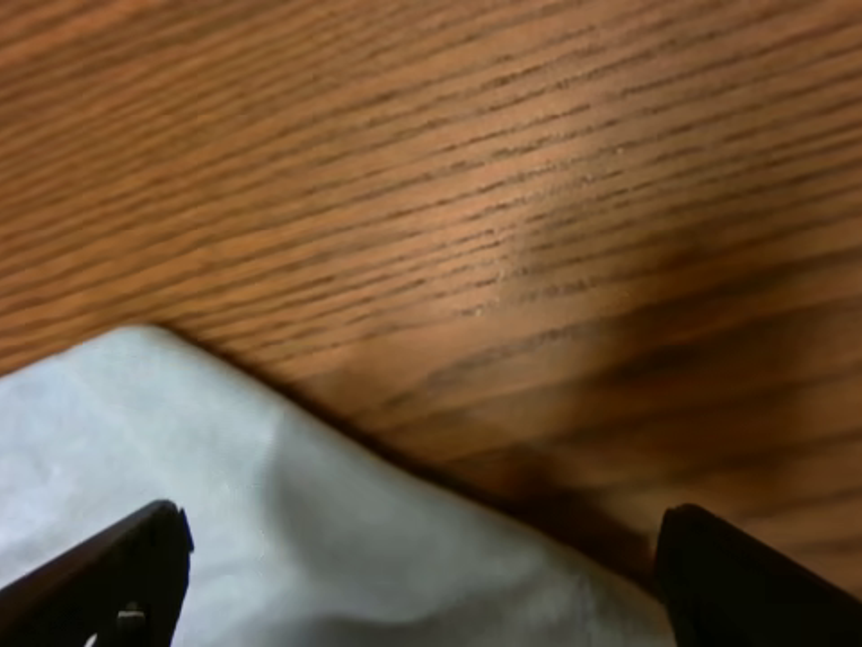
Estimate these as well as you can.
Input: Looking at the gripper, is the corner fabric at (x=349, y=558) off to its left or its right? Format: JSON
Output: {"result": "left"}
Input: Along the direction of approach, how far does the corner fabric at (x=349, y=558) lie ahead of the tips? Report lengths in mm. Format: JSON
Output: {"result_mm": 26}
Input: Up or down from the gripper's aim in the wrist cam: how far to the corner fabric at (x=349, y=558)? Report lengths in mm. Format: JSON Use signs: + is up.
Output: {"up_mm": -32}
